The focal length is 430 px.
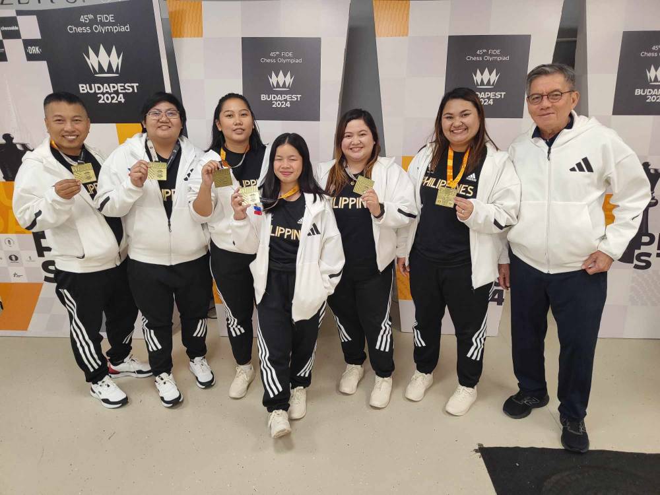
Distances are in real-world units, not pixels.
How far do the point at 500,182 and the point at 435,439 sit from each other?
1400 millimetres

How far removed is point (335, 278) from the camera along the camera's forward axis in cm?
227

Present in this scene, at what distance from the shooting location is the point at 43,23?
2.95 metres

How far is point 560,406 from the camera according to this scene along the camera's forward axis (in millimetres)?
2309

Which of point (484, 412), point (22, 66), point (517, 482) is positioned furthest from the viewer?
point (22, 66)

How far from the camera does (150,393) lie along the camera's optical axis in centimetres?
270

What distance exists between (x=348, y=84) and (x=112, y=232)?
212 cm

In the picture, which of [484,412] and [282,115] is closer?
[484,412]

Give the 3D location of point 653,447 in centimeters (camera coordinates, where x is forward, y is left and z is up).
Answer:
(224, -169, -104)

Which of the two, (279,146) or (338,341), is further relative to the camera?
(338,341)

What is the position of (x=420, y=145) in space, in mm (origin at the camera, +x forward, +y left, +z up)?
(3180, -667, 755)

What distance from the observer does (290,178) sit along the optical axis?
2.18 m

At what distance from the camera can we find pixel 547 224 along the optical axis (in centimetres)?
208

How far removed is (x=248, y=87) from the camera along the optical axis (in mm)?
3100

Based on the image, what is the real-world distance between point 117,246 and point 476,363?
2147 mm

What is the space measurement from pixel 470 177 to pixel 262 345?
4.59ft

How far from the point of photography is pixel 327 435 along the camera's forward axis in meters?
2.35

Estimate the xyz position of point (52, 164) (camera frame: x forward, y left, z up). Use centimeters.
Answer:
(225, 145, 43)

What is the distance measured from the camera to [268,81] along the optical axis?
308 centimetres

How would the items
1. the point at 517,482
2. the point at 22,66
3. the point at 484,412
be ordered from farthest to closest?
1. the point at 22,66
2. the point at 484,412
3. the point at 517,482

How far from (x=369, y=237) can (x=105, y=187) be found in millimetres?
1433

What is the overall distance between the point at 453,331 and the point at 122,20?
3370 millimetres

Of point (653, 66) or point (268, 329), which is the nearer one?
point (268, 329)
